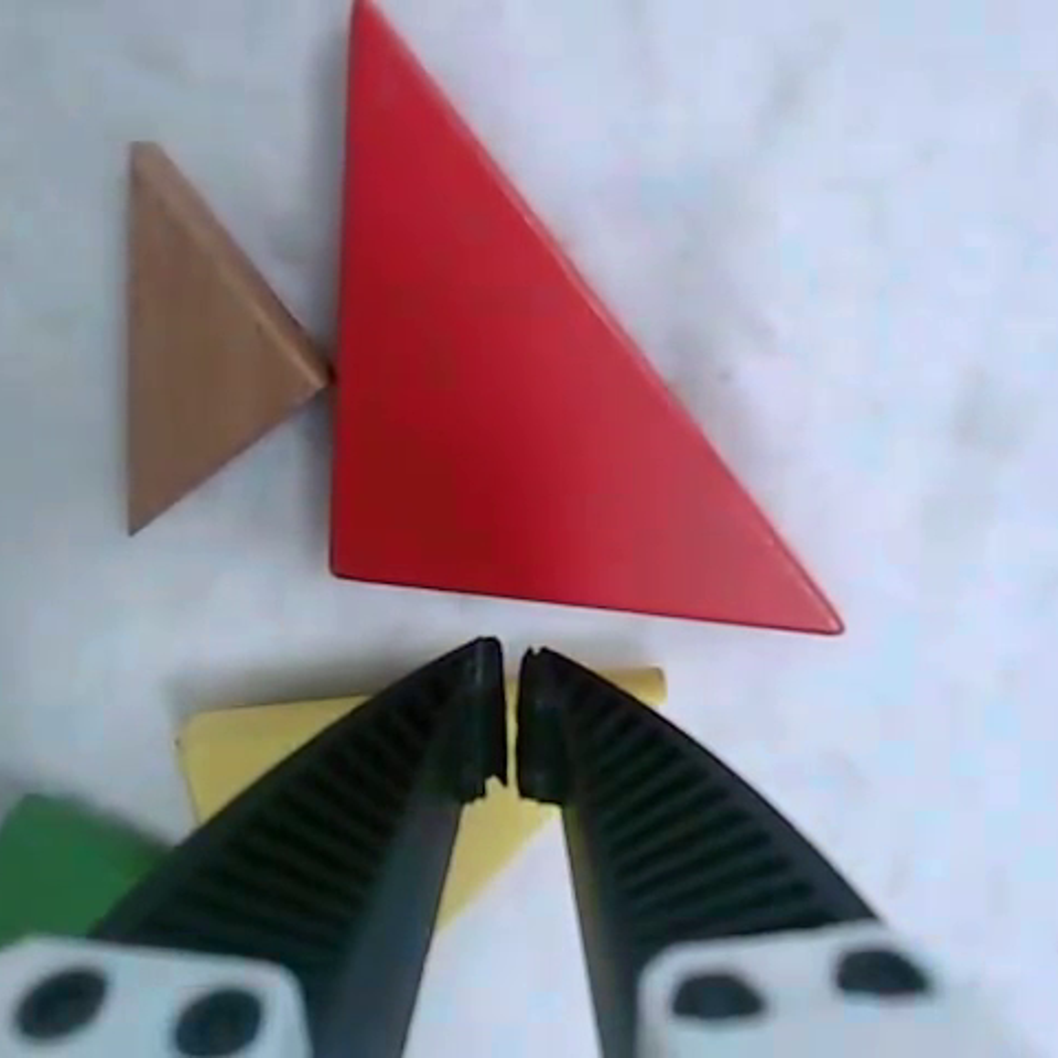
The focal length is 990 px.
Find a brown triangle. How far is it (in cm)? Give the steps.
Pixel: (197, 342)
Opposite edges: (126, 337), (307, 337)
Size in the image = 307 - 126 = 181 px
Physical size ~ 2.1 cm
Distance = focal length * physical size / size in the image = 990 * 2.1 / 181 = 11.5 cm
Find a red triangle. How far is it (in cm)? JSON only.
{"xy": [505, 430], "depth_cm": 11.8}
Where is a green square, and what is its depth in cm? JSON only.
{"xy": [31, 871], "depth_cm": 14.1}
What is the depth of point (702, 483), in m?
0.120
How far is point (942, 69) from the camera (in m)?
0.109
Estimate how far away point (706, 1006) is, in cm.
7.4
